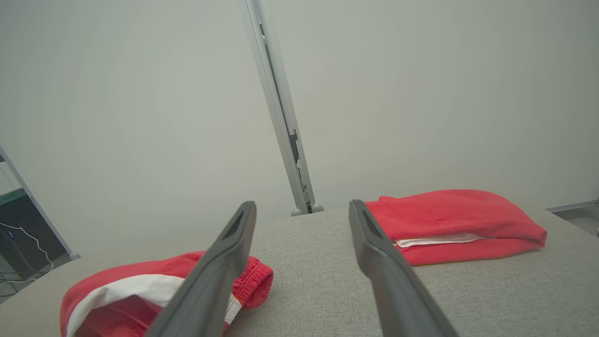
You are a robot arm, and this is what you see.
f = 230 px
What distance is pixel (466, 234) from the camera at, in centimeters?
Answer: 28.7cm.
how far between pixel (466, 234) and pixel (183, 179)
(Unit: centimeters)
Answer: 75.7cm.
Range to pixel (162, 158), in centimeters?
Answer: 73.5cm.
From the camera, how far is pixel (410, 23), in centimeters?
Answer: 58.2cm.
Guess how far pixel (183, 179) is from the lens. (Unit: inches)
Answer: 29.8in.
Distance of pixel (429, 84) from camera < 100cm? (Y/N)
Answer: Y.
